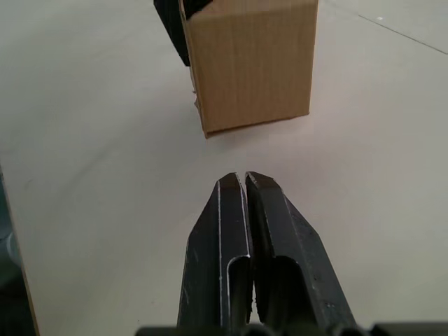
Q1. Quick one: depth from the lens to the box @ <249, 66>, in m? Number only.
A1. 0.148

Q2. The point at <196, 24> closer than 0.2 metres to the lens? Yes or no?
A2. yes

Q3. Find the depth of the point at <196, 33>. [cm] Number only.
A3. 13.3

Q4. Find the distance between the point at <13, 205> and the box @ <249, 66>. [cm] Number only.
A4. 22.9

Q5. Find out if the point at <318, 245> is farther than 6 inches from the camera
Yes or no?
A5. no

